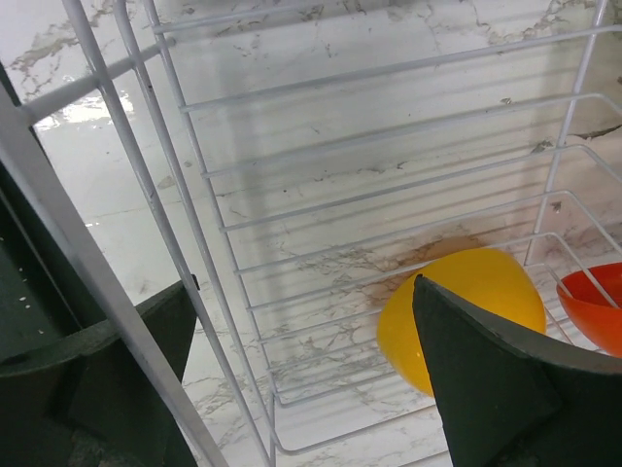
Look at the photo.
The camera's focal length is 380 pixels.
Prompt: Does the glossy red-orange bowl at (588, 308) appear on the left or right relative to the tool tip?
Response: Right for the glossy red-orange bowl at (588, 308).

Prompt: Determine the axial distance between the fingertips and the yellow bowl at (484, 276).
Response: About 4.3 cm, forward only.

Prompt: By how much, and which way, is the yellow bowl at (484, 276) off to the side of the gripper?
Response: 10.5 cm to the right or so.

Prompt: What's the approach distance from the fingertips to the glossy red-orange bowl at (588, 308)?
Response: The glossy red-orange bowl at (588, 308) is 2.6 cm ahead.

